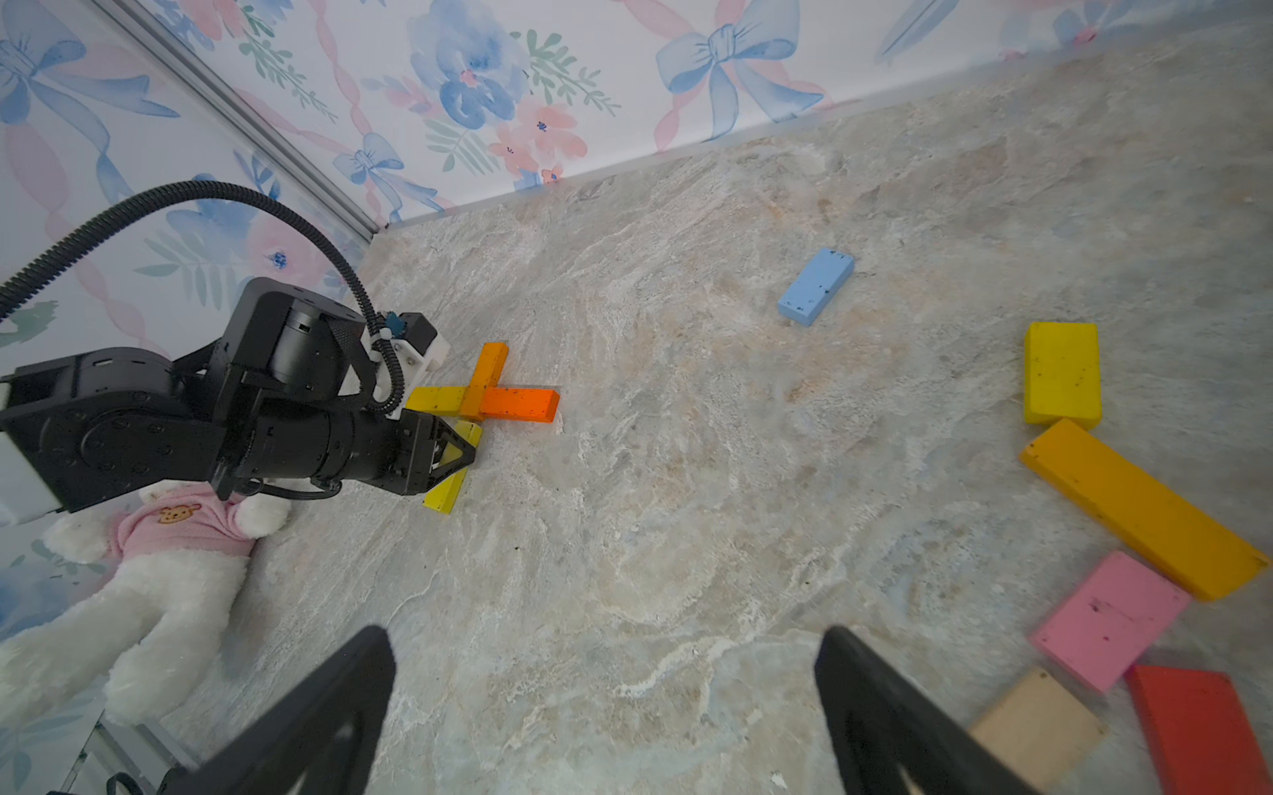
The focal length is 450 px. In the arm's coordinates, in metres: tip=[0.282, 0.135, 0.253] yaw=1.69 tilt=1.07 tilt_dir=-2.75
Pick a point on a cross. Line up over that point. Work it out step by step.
Cross: pixel (481, 398)
Spot straight below the gripper: (772, 676)
Error right in the picture: about -0.259 m
Error up in the picture: about 0.242 m
Picture right, in the arm's axes = (cos(yaw), sin(yaw)) = (cos(1.69), sin(1.69)) = (-0.119, 0.993)
Picture up, in the arm's axes = (-sin(yaw), cos(yaw)) = (-0.993, -0.119)
Move = error right * picture right + error up * picture up = -0.259 * (-0.119, 0.993) + 0.242 * (-0.993, -0.119) = (-0.209, -0.286) m
New position = tip + move = (0.282, 0.135) + (-0.209, -0.286) = (0.073, -0.151) m
Length of the move = sqrt((-0.209)^2 + (-0.286)^2) = 0.354 m
Lined up before moving (within 0.02 m)? 0.354 >= 0.02, so no
